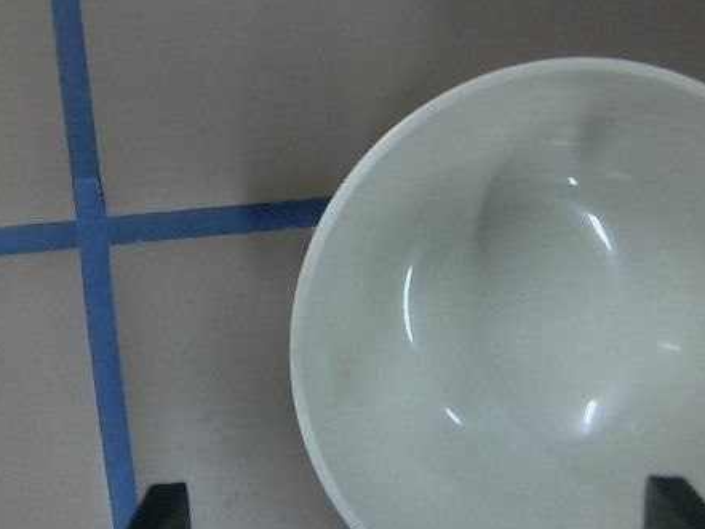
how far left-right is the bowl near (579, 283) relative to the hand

0.066 m right or so.

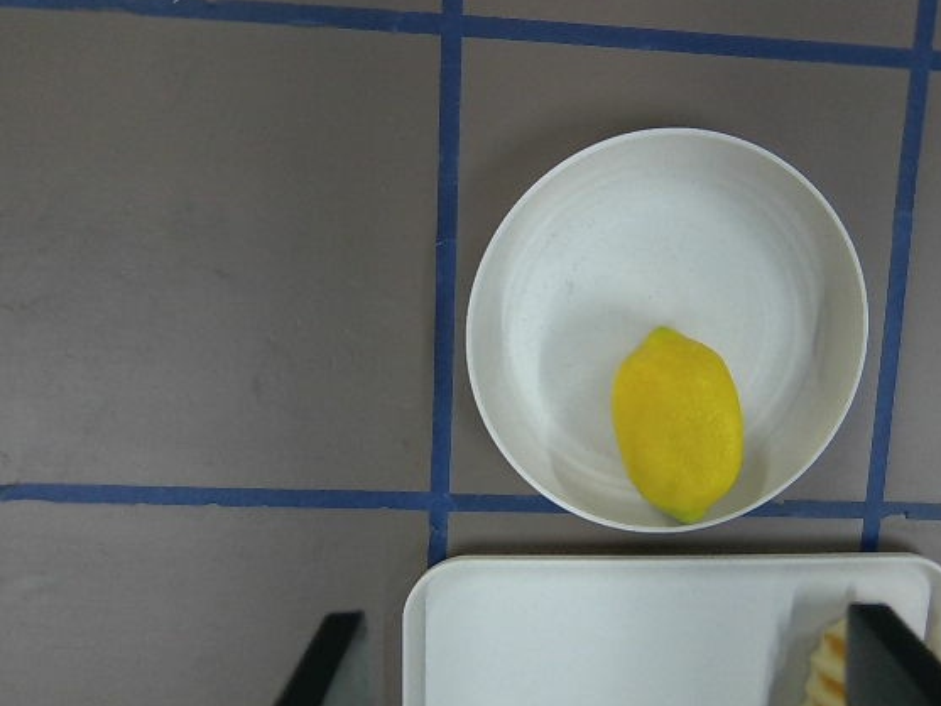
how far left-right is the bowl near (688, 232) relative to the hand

0.060 m right or so.

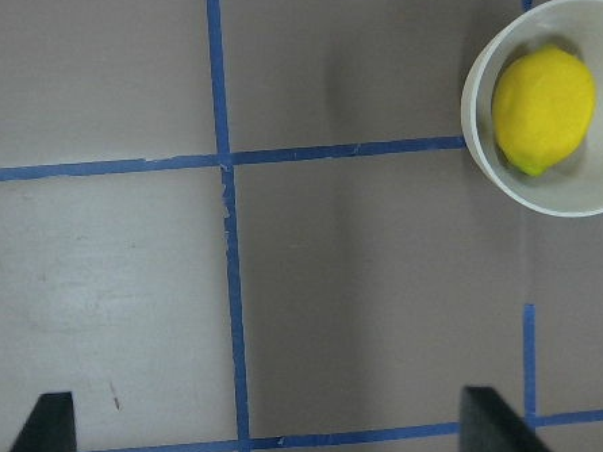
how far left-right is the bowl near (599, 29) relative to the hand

0.259 m right or so.

